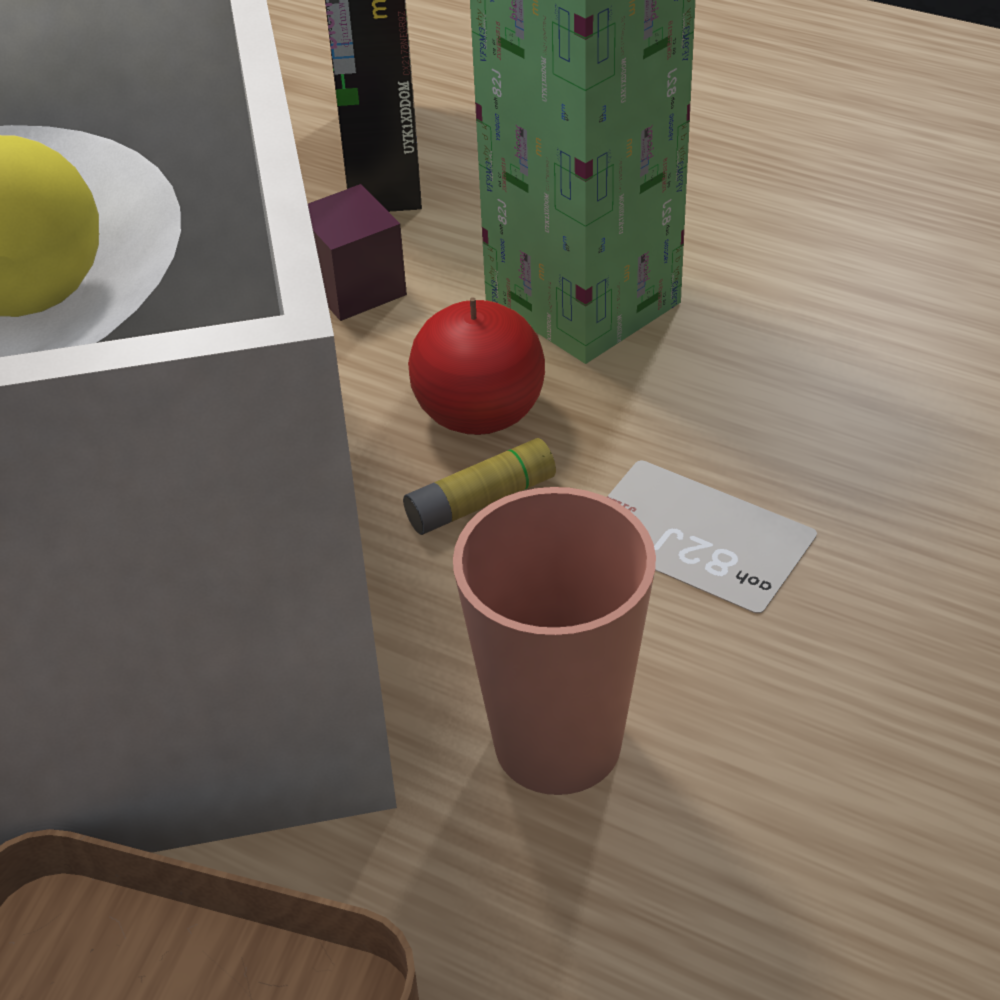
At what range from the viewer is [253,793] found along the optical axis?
1.966ft

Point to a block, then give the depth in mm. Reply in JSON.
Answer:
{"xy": [357, 251], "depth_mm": 803}

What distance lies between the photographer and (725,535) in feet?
2.336

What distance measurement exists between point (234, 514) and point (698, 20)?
617 mm

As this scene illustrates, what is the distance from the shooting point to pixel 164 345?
18.37 inches

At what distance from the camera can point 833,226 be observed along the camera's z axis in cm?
86.4

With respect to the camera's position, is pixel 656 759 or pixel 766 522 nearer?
pixel 656 759

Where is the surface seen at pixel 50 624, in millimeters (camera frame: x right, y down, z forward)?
(-137, 38, 522)

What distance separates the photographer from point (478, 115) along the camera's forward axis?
0.757m

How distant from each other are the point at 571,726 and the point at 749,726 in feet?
0.289

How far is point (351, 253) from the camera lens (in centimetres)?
80.2

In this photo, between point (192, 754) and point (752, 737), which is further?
point (752, 737)

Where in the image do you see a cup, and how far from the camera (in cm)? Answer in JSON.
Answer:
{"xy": [558, 671], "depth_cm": 56.1}

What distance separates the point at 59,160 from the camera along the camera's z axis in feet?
1.847

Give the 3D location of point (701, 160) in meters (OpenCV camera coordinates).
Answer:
(0.107, -0.180, 0.910)

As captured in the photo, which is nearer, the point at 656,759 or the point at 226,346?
the point at 226,346

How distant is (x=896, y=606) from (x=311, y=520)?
275 millimetres

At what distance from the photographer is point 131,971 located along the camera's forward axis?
574mm

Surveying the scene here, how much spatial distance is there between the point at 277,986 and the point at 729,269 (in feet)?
1.412
